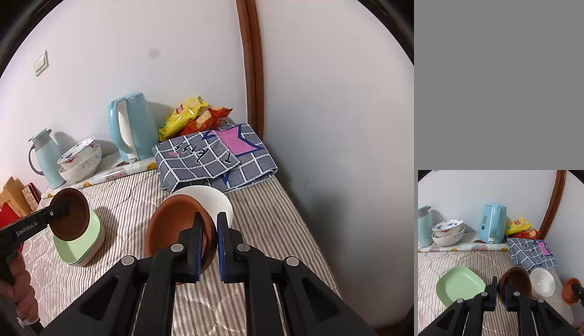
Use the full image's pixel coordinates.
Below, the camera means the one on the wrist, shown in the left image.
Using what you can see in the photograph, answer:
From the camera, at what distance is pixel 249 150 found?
0.376 m

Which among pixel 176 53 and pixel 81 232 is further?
pixel 176 53

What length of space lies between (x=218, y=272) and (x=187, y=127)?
39.3 cm

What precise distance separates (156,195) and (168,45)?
482 millimetres

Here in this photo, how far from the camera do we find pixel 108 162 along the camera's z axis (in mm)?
505

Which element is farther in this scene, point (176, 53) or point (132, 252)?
point (176, 53)

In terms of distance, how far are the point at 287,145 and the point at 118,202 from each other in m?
0.522

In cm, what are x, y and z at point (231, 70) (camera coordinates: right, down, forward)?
(7.6, -38.5, 48.5)

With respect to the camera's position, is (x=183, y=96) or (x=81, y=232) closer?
(x=81, y=232)

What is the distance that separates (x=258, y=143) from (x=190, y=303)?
366mm

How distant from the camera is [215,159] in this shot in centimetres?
37.5

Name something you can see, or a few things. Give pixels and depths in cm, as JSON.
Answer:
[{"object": "orange-brown bowl", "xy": [176, 225], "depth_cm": 12.9}]

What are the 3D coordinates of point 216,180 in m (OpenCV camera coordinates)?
(0.013, 0.010, 0.356)

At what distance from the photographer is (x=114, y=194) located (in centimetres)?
37.7

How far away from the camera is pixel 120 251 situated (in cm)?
25.2

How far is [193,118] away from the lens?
0.454 meters

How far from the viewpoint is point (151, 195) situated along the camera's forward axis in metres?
0.359

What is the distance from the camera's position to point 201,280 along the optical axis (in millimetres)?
210
